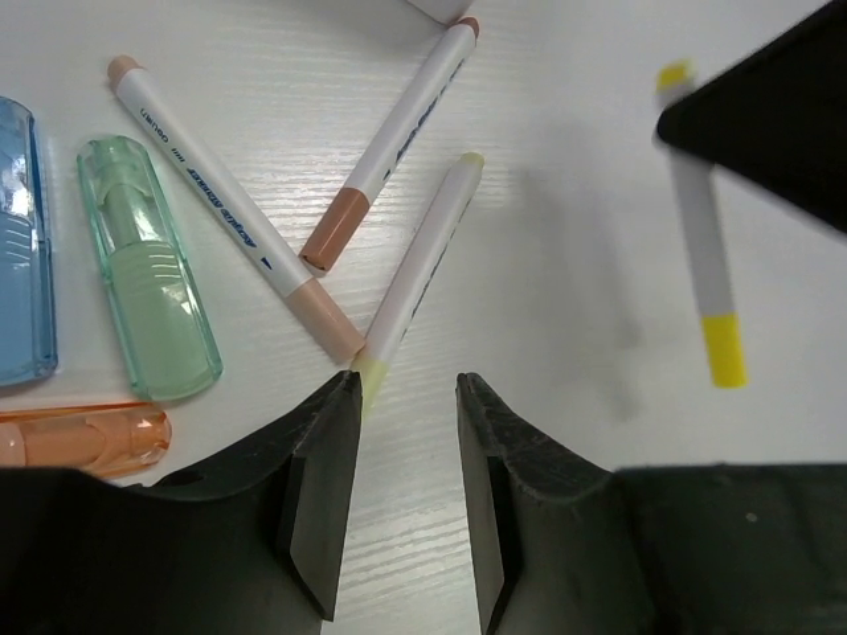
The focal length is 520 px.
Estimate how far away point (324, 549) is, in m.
0.101
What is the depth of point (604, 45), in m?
0.247
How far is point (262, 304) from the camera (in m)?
0.181
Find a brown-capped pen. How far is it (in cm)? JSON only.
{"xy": [392, 140], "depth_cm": 19.5}
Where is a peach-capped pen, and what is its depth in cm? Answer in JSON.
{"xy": [226, 212], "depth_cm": 17.3}
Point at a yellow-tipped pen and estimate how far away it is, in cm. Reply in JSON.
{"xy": [702, 265], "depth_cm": 19.3}
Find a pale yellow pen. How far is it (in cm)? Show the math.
Pixel: (417, 265)
Edge pixels: (396, 273), (426, 287)
Size in the image = √((426 - 396)² + (287 - 273)²) = 33 px
Physical size ≈ 1.3 cm
Depth = focal length × physical size / size in the image = 520 × 1.3 / 33 = 20.5 cm
